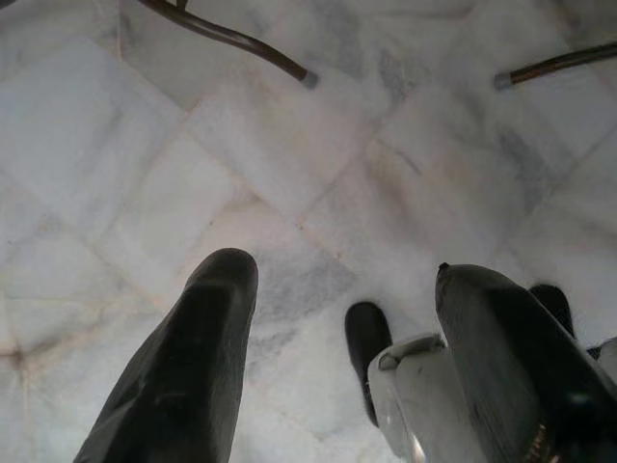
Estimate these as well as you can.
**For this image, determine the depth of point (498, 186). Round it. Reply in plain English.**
The distance from the camera to point (498, 186) is 26 inches.

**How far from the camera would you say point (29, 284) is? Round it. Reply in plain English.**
The depth of point (29, 284) is 27 inches.

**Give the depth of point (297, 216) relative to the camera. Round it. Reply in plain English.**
The estimated depth of point (297, 216) from the camera is 26 inches.

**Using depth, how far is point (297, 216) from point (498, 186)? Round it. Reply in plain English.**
The distance of point (297, 216) from point (498, 186) is about 14 inches.

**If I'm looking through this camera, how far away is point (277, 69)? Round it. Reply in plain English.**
Point (277, 69) sits 27 inches from the camera.

